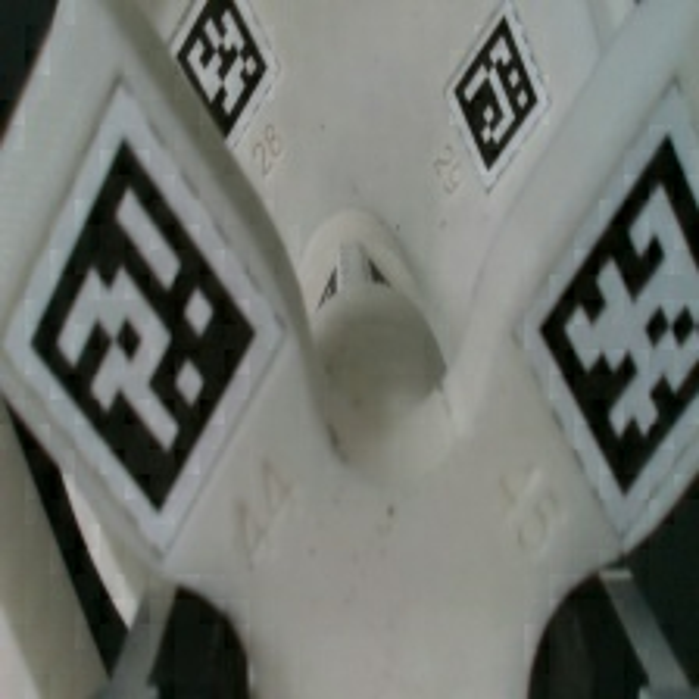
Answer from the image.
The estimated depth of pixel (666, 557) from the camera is 0.204 metres.
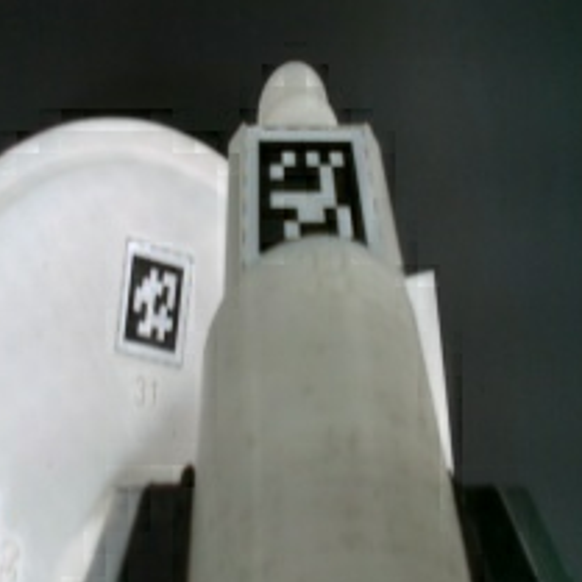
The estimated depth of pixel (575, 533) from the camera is 0.205 metres.
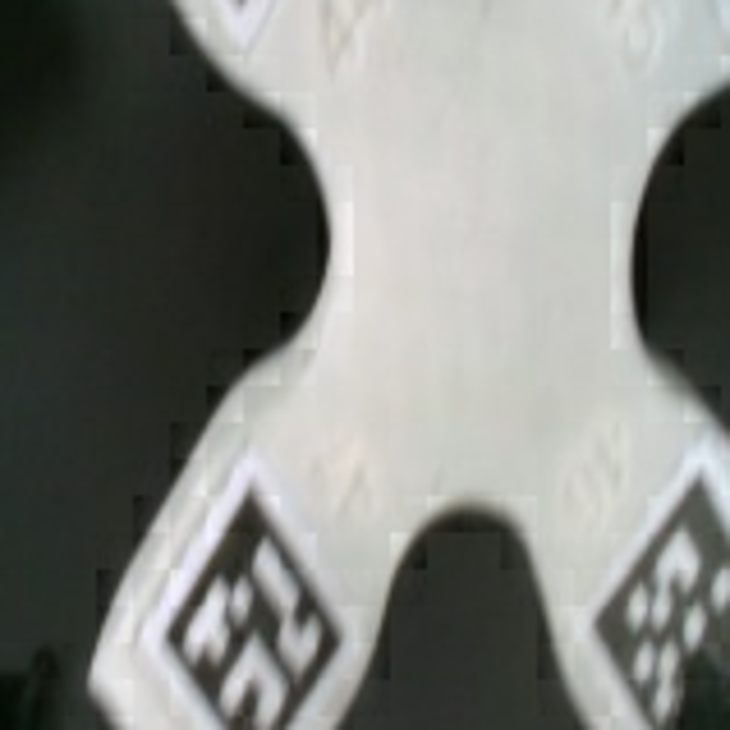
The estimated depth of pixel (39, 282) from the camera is 0.136 metres.
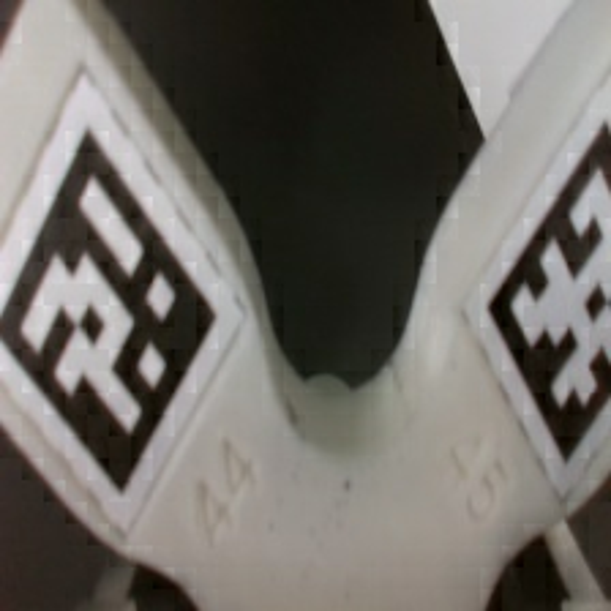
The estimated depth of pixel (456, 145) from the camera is 0.146 metres.
